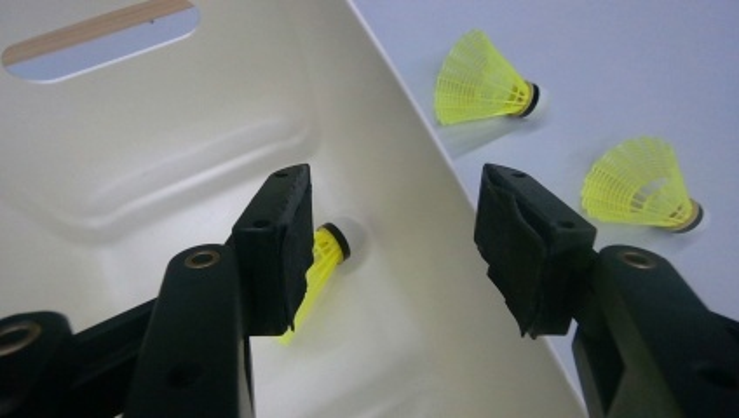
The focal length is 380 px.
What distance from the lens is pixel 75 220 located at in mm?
235

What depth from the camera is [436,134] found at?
286 mm

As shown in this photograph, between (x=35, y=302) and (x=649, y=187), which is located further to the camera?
(x=649, y=187)

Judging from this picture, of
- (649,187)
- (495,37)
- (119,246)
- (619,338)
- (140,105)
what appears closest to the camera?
(619,338)

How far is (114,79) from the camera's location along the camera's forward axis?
191 mm

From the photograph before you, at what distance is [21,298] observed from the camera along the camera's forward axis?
0.220 metres

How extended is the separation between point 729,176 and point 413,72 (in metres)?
0.266

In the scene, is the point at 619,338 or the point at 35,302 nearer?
the point at 619,338

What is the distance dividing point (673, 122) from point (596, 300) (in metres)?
0.327

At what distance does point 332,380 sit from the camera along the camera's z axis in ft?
0.753

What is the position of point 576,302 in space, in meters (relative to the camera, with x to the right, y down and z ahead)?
(0.044, 0.020, 0.080)

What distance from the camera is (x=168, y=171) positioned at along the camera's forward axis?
0.250m

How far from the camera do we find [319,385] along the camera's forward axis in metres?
0.228

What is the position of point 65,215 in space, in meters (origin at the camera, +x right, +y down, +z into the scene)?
(-0.188, 0.004, 0.231)

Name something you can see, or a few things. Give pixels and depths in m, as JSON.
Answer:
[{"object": "bin", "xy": [481, 80], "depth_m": 0.249}]

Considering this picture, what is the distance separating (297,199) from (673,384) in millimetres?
77

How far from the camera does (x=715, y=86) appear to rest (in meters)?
0.325

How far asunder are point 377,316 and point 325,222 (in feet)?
0.231
